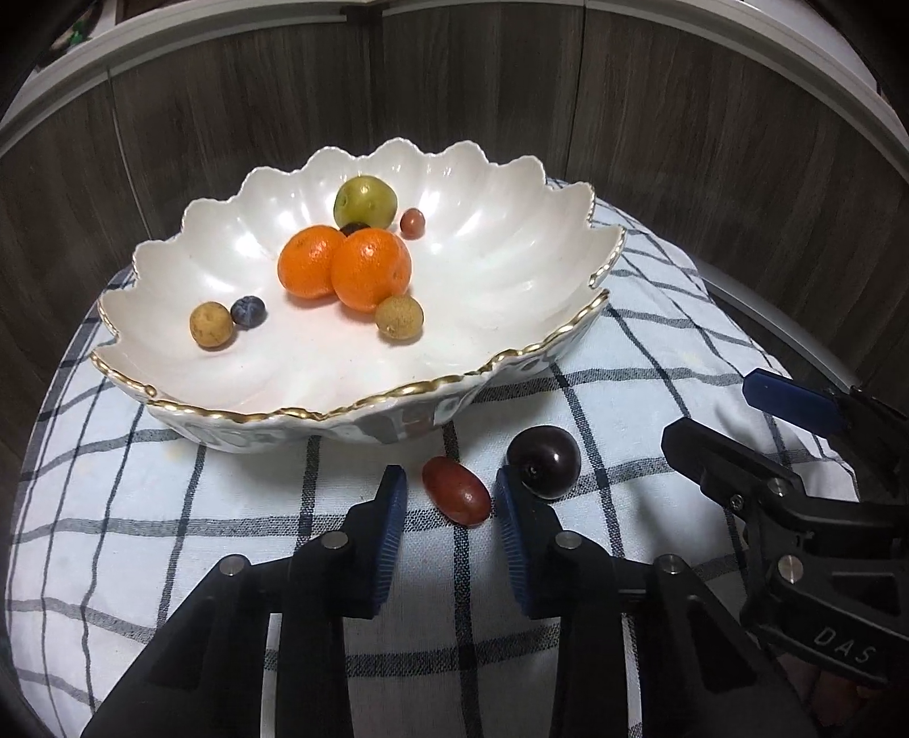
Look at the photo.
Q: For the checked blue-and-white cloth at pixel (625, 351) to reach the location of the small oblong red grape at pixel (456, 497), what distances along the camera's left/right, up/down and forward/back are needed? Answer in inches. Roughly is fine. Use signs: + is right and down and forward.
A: -4, 2, -2
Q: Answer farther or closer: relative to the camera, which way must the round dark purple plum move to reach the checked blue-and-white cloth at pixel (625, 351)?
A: farther
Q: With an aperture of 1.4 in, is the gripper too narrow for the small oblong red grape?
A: No
